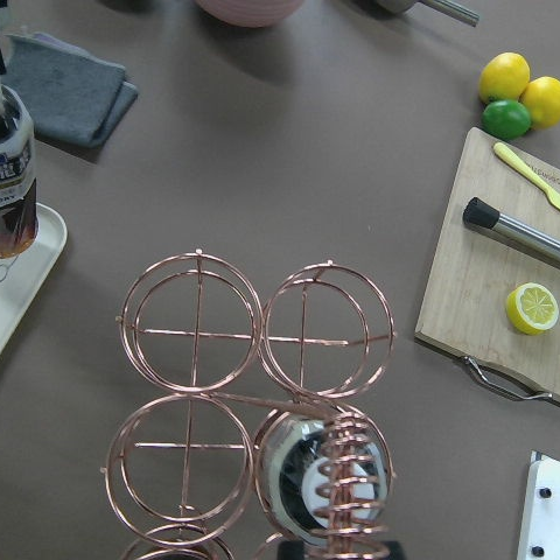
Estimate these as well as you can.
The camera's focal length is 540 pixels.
the lemon at x=531, y=303 depth (from camera) (meters) = 0.59
grip width for the lemon at x=531, y=303 (meters) = 0.06
